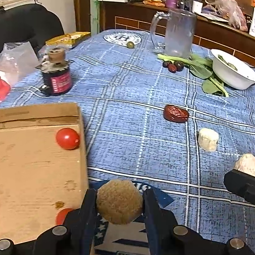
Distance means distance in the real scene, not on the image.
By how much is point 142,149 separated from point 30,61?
69.1 centimetres

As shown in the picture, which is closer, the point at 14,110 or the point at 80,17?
the point at 14,110

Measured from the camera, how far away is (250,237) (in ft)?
0.56

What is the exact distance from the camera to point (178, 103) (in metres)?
0.34

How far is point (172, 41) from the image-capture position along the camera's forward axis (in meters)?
0.47

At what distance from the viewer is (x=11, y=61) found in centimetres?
61.4

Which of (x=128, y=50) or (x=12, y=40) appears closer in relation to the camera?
(x=128, y=50)

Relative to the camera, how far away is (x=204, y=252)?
0.193 feet

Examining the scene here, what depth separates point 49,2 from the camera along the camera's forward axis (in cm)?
119.8

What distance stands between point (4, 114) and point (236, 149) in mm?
373

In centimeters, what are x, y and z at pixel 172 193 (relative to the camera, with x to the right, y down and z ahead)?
(5.6, 8.0, 21.7)

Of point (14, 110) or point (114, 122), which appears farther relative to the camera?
point (114, 122)

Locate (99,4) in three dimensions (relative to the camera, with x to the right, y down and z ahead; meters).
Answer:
(-0.187, -0.885, 1.133)

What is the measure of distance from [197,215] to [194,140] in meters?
0.12

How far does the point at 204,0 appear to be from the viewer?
2.939 ft

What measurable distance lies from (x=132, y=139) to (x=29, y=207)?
16.9cm

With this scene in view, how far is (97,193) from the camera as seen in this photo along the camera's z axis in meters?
0.11
